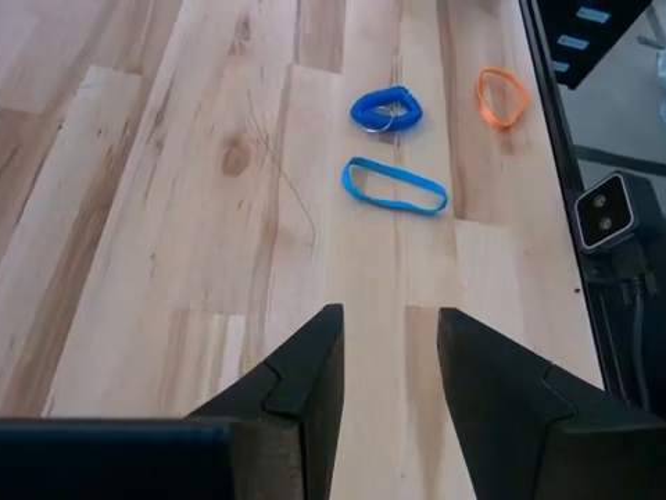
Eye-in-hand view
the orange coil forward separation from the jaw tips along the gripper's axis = 29.3 cm.
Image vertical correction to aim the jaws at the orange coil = Up.
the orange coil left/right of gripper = Right.
